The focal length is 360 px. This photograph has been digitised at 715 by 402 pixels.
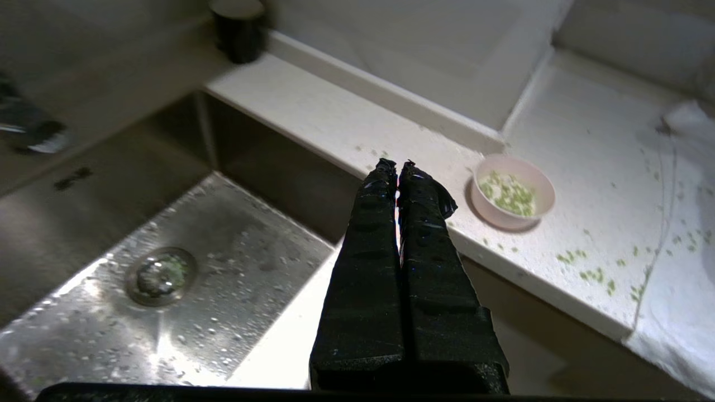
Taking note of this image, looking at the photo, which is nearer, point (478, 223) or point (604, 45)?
point (478, 223)

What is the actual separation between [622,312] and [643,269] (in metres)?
0.093

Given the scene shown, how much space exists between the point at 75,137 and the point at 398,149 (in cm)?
49.6

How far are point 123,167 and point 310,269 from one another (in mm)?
360

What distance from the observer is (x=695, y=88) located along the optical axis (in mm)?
761

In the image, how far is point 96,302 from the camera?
596 millimetres

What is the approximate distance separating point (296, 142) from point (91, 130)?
31.1cm

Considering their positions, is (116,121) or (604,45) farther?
(604,45)

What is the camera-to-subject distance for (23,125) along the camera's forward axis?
18.45 inches

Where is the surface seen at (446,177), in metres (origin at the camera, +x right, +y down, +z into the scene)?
(0.141, -0.039, 0.577)

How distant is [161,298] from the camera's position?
0.617 metres

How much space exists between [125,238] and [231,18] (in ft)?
1.446

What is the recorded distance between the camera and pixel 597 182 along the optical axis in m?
0.620

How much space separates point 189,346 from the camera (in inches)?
22.75

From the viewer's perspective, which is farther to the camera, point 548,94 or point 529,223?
point 548,94

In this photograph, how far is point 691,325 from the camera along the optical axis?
0.460 metres

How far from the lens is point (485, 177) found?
22.26 inches

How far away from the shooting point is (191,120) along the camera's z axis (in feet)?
2.169

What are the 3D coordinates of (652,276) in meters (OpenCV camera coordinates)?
(0.415, 0.105, 0.505)

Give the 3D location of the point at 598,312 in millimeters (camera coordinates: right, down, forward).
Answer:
(314, 146, 468)

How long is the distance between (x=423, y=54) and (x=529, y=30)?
159 mm
